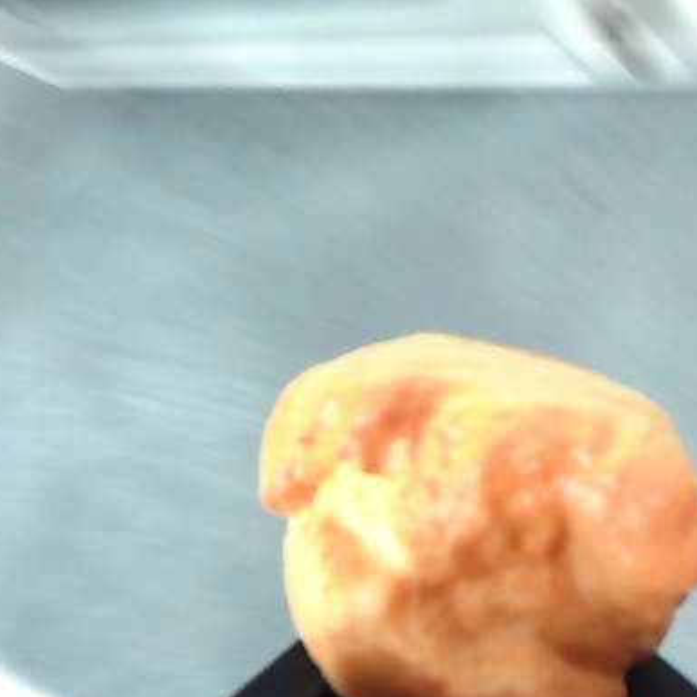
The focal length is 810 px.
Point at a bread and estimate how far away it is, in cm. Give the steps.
Pixel: (485, 546)
Edge pixels: (263, 436), (656, 645)
Apparent span = √((656 - 263)² + (645 - 436)²) = 445 px
Physical span ≈ 4.9 cm
Depth = focal length × physical span / apparent span = 810 × 4.9 / 445 = 8.9 cm
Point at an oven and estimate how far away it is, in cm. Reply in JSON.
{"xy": [357, 45], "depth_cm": 31.2}
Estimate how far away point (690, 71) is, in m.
0.258
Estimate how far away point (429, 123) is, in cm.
34.2
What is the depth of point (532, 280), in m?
0.308
